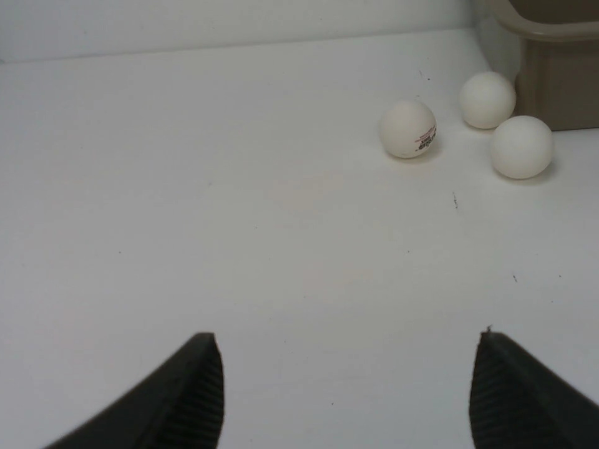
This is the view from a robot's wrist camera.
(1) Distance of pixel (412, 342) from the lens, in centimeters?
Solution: Close to 28.0 cm.
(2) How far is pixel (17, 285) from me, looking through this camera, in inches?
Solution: It's about 13.4 in away.
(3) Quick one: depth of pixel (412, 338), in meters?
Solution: About 0.282 m from the camera.
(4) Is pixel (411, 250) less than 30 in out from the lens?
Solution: Yep
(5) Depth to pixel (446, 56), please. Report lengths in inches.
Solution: Looks like 20.2 in.
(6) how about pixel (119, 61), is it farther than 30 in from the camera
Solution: Nope
